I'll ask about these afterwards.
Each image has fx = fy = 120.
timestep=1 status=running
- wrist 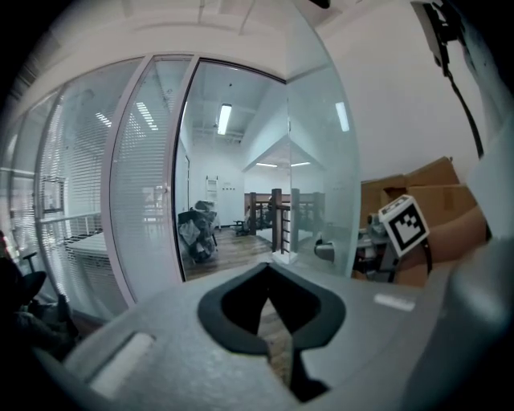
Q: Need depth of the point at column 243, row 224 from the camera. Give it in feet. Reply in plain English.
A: From the lens, the point at column 243, row 224 is about 10.7 feet away.
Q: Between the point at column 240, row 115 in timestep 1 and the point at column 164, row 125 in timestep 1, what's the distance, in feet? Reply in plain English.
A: The point at column 240, row 115 in timestep 1 and the point at column 164, row 125 in timestep 1 are 10.3 feet apart.
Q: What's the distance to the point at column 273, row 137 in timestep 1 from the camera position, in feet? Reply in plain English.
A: Measured from the camera, the point at column 273, row 137 in timestep 1 is 7.1 feet away.
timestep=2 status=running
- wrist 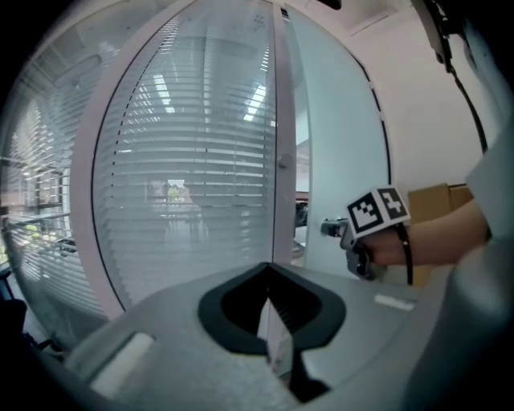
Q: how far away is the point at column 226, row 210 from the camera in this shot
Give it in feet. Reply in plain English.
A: Relative to the camera, the point at column 226, row 210 sits at a depth of 0.7 feet.
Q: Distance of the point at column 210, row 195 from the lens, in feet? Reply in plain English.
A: The point at column 210, row 195 sits 0.7 feet from the camera.
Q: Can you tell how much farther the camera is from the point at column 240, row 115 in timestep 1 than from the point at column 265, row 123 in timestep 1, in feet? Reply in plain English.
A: Relative to the point at column 265, row 123 in timestep 1, the point at column 240, row 115 in timestep 1 is further back by 1.9 feet.
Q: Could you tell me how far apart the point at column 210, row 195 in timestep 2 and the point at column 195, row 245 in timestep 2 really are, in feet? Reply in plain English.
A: The 3D distance between the point at column 210, row 195 in timestep 2 and the point at column 195, row 245 in timestep 2 comes to 0.3 feet.
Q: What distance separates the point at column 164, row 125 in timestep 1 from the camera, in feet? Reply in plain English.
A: In camera coordinates, the point at column 164, row 125 in timestep 1 has a depth of 1.8 feet.
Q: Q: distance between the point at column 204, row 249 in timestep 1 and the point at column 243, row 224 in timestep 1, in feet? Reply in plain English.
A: From the point at column 204, row 249 in timestep 1 to the point at column 243, row 224 in timestep 1 it is 5.5 feet.
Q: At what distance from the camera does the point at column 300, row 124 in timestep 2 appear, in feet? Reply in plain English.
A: The point at column 300, row 124 in timestep 2 is at a depth of 1.0 feet.
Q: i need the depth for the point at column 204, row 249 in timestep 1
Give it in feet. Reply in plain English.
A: The z-distance from the camera to the point at column 204, row 249 in timestep 1 is 5.4 feet.
